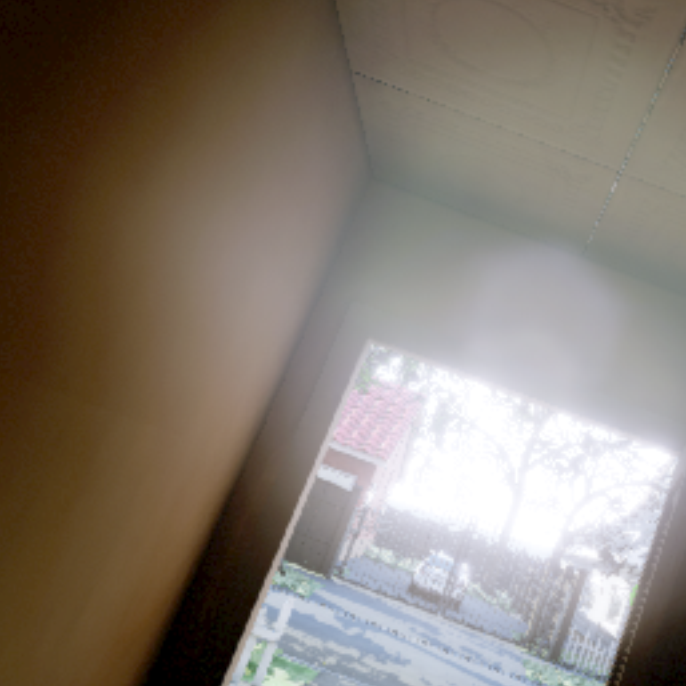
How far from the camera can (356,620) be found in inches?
749

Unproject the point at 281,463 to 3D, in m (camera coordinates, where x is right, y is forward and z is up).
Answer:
(-0.23, 3.67, -0.50)

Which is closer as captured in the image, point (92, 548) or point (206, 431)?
point (92, 548)

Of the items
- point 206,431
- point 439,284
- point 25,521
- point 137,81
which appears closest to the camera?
point 137,81

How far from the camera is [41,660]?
2.46 m

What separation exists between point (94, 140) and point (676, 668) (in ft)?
9.05

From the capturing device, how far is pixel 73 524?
2.33 metres

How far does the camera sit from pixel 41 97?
5.17 feet

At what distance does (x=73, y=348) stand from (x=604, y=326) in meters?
2.35

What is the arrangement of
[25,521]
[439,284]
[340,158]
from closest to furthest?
[25,521], [340,158], [439,284]

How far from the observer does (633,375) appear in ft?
11.6

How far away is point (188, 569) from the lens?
344 centimetres

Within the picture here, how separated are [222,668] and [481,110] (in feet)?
7.72

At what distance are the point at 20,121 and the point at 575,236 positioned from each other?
2.49 m

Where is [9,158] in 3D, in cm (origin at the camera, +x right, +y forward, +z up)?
(-52, 156, 30)

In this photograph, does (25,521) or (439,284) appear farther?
(439,284)

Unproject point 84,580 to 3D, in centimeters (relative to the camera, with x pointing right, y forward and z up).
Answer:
(-68, 253, -65)

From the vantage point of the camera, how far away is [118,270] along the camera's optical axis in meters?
2.05

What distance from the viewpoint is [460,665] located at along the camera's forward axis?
1748cm

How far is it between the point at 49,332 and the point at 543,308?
90.9 inches

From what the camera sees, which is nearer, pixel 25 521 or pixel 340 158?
pixel 25 521

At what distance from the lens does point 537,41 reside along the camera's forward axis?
2340 mm

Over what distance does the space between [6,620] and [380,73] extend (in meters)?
1.95
